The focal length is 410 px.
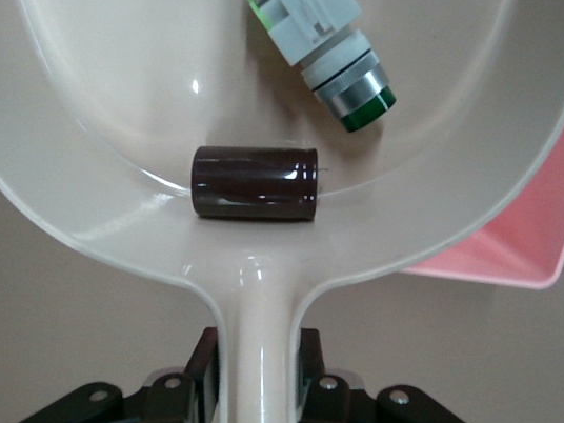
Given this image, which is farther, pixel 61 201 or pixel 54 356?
pixel 54 356

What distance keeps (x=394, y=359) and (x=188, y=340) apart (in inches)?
8.50

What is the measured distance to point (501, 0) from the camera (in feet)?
0.507

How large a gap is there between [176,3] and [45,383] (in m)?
0.430

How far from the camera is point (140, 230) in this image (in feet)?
0.499

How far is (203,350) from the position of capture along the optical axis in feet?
0.460

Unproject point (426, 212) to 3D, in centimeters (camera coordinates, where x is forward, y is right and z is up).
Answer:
(14.7, 5.2, 0.0)

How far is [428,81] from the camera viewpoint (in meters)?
0.167

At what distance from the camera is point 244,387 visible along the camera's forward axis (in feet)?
0.434

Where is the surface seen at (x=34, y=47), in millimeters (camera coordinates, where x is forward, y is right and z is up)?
(162, -99, 65)

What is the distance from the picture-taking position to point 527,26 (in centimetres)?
14.7

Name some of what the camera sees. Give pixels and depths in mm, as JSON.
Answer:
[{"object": "white-grey component", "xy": [314, 19], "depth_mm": 154}, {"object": "glossy dark brown block", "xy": [256, 181], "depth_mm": 160}]

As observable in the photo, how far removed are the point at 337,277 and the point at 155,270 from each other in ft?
0.198

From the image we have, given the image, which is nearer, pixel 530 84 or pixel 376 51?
pixel 530 84

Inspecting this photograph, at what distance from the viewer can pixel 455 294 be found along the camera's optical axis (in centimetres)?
41.0

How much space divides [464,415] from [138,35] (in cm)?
48.9

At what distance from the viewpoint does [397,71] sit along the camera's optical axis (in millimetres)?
167
